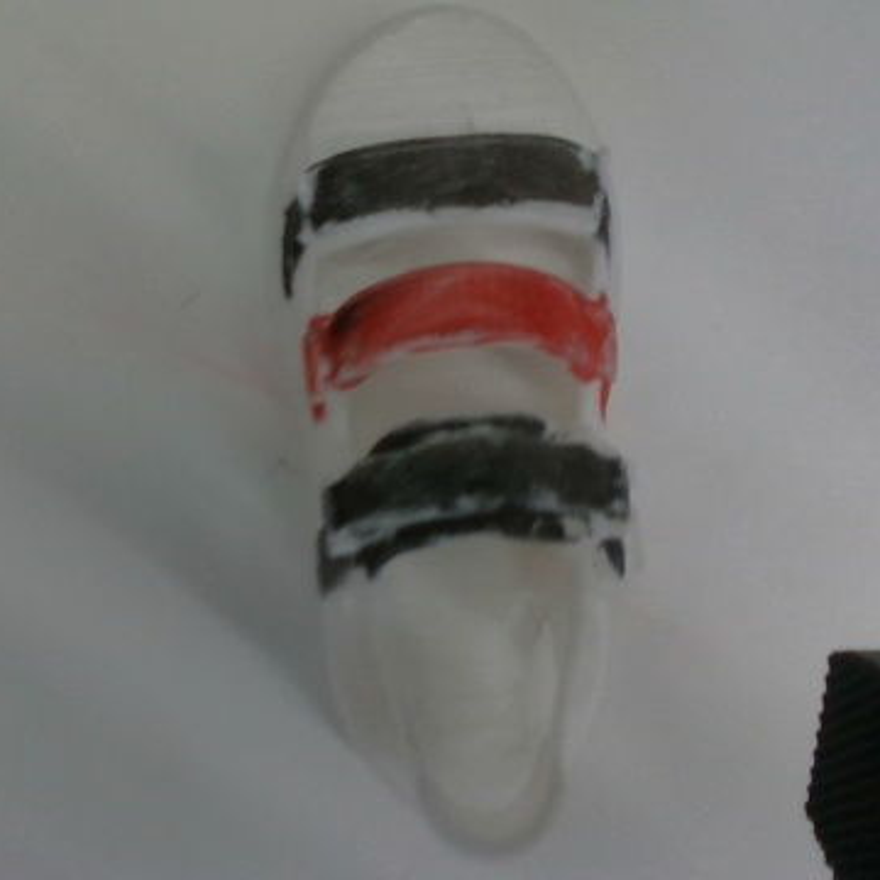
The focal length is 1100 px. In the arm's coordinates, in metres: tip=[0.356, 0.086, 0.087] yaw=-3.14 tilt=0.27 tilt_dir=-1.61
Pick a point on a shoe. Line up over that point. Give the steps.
Shoe: pixel (458, 465)
Where the gripper would land: (373, 643)
Gap right in the picture ~ 0.011 m
Gap up in the picture ~ 0.027 m
Picture right, in the arm's axes = (cos(yaw), sin(yaw)) = (cos(-3.14), sin(-3.14)) = (-1.000, -0.002)
Picture up, in the arm's axes = (-sin(yaw), cos(yaw)) = (0.002, -1.000)
Move = gap right * picture right + gap up * picture up = 0.011 * (-1.000, -0.002) + 0.027 * (0.002, -1.000) = (-0.011, -0.027) m
Target = tip + move = (0.356, 0.086) + (-0.011, -0.027) = (0.345, 0.059) m
Length of the move = sqrt((-0.011)**2 + (-0.027)**2) = 0.029 m
Already lined up (within 0.02 m)? 0.029 >= 0.02, so no
